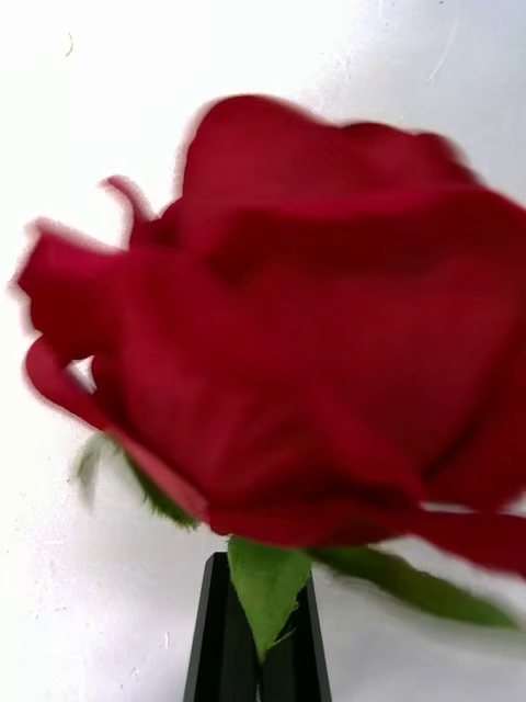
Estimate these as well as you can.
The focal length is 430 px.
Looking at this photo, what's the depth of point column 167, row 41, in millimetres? It's 113 mm away.
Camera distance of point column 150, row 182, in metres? Somewhere near 0.111 m.
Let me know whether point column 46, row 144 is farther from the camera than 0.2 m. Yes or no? no
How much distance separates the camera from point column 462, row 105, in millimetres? I'd estimate 116 mm.
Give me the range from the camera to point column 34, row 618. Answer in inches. 4.5 in, roughly.
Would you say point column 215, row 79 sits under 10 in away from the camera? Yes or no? yes
